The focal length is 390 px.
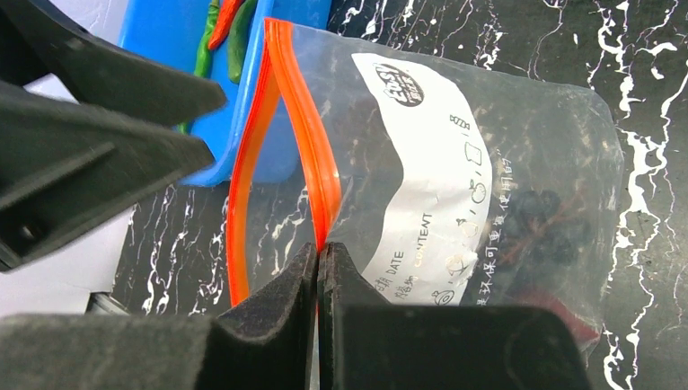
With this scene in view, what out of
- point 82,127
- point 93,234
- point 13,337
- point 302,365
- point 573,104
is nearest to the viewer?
point 13,337

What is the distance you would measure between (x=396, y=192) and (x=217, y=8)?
602mm

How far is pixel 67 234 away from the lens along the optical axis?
14.9 cm

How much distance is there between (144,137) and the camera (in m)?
0.146

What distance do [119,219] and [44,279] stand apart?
143 millimetres

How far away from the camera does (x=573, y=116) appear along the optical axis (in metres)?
0.312

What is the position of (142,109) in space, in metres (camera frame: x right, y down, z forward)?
(-0.116, -0.049, 0.223)

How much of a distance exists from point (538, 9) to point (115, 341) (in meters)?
0.425

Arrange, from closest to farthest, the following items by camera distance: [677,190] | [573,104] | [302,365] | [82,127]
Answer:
[302,365], [82,127], [677,190], [573,104]

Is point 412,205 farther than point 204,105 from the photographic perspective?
No

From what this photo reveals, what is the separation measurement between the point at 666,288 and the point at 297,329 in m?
0.301

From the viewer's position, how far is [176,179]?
0.514ft

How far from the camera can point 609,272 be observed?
0.946 ft

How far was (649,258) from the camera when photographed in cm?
27.7

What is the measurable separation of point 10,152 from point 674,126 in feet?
1.289

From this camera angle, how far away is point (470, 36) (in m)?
0.392

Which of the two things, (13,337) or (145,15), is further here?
(145,15)

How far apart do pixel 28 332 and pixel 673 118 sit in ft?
1.240

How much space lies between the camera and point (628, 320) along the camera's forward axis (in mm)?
276

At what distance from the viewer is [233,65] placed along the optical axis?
21.59 inches

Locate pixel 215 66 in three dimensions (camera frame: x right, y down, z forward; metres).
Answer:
(-0.203, -0.203, 0.616)

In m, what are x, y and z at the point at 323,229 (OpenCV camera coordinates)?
(-0.007, 0.012, 0.129)

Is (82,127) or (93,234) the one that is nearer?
(82,127)
